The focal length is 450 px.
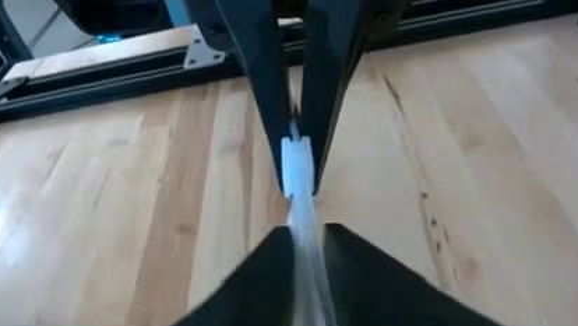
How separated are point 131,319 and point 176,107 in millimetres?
268

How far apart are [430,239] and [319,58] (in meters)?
0.224

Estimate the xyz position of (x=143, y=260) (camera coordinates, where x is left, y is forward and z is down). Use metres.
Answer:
(0.116, 0.351, 0.077)

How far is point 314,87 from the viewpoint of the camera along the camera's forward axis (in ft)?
0.434

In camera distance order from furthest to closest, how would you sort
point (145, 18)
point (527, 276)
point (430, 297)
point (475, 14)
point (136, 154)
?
point (475, 14), point (136, 154), point (527, 276), point (145, 18), point (430, 297)

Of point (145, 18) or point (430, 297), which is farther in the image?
point (145, 18)

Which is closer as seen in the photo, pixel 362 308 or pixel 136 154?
pixel 362 308

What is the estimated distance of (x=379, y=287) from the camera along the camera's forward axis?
0.073m

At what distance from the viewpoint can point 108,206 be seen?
0.408 meters

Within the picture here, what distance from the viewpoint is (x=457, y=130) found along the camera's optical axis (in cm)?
39.7

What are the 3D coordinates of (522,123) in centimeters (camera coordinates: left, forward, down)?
(-19.5, 38.9, -3.3)

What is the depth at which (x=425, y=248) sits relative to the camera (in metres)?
0.315

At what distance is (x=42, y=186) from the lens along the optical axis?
1.475 feet

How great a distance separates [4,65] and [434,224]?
174.7 cm

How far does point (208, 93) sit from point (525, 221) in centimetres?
34.9

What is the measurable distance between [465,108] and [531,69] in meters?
0.085

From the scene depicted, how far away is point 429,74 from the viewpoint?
0.468m

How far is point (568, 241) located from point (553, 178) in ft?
0.189

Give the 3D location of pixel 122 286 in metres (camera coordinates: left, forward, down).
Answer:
(0.128, 0.337, 0.094)

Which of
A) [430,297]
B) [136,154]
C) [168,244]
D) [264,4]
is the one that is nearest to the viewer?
[430,297]

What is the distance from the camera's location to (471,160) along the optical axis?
14.51 inches

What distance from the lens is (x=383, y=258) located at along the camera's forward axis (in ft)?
0.282

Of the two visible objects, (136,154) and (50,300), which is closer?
(50,300)
